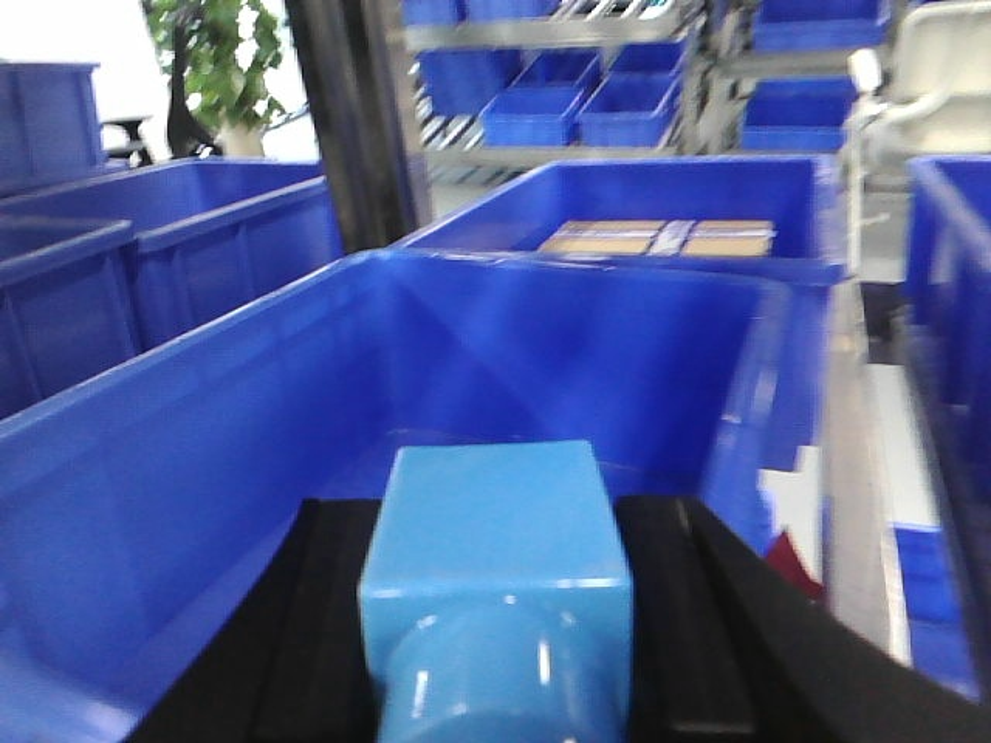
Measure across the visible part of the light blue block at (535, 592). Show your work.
Physical size ≈ 3.0 cm
Edges: (360, 592), (632, 592)
Apparent size = 632 - 360 = 272 px
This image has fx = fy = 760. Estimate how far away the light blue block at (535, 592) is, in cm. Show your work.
Depth = focal length * physical size / apparent size = 760 * 3.0 / 272 = 8.4 cm
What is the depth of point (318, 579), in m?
0.090
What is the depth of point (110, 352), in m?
0.677
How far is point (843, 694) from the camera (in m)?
0.067
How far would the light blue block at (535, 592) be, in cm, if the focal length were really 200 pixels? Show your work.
Depth = focal length * physical size / apparent size = 200 * 3.0 / 272 = 2.2 cm
